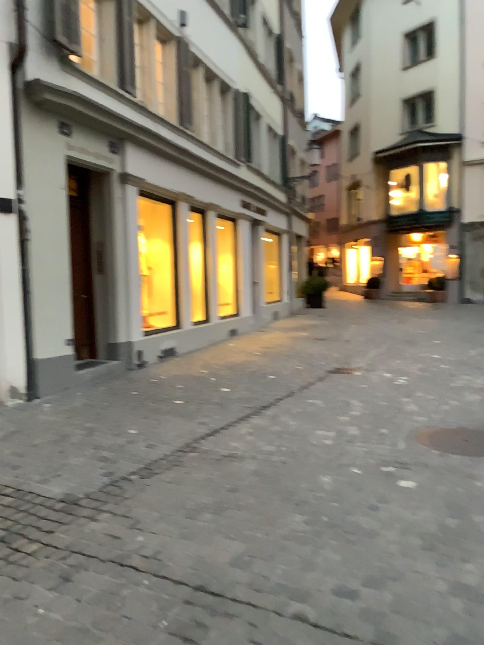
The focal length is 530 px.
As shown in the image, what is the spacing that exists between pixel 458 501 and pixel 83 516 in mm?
2086

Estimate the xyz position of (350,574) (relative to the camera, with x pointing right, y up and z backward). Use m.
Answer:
(0.47, -1.11, -2.28)

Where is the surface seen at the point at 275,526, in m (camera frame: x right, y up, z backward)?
(0.17, -1.08, -2.71)

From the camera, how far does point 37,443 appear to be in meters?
4.26

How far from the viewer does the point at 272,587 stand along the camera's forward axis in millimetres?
2207

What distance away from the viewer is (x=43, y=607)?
2.12 m

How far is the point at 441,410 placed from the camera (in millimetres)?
4691

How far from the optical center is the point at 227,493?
3.16 metres

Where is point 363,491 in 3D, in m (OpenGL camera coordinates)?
(0.71, -1.03, -3.11)

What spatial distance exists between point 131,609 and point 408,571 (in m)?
1.17

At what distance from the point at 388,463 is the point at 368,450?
0.88 ft

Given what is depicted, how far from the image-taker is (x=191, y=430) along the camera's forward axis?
4535 mm

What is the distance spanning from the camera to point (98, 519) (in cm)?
291

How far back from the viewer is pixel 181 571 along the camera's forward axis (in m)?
2.34

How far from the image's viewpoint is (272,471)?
3.49 metres
